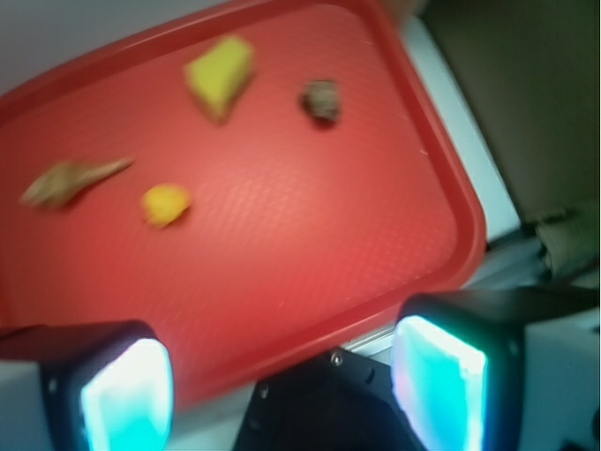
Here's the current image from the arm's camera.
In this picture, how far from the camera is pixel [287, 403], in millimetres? roughly 228 mm
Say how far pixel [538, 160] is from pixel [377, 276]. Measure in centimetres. roughly 16.5 cm
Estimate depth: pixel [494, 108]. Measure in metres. roughly 0.260 m
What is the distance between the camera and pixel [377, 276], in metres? roughly 0.259 m
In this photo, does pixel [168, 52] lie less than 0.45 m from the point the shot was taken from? yes
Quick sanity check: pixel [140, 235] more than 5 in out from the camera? yes
